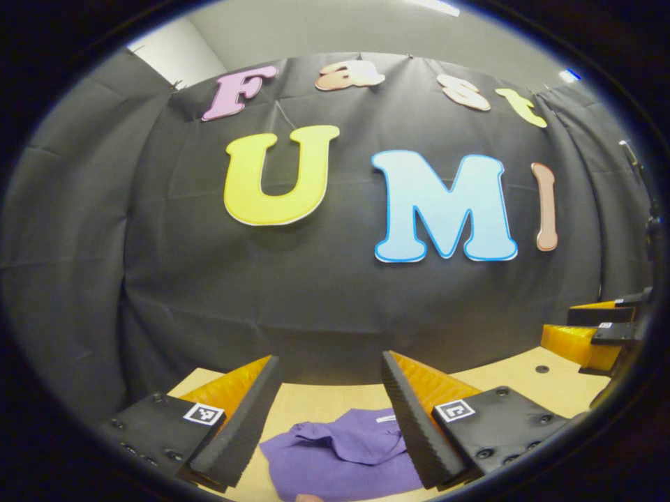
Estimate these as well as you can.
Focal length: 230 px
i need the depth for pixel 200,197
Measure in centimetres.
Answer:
58.9
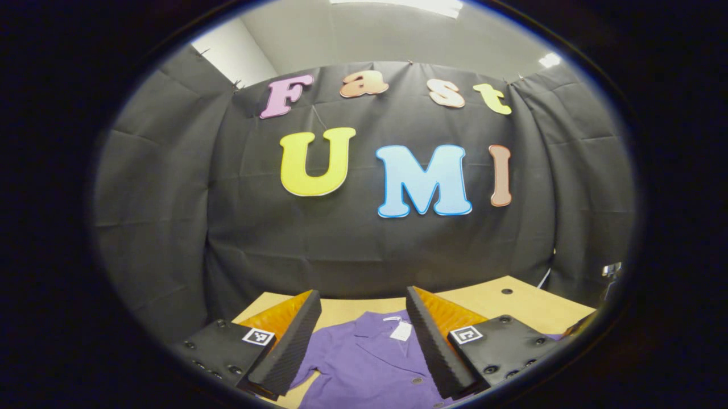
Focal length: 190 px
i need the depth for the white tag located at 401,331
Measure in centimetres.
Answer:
43.1
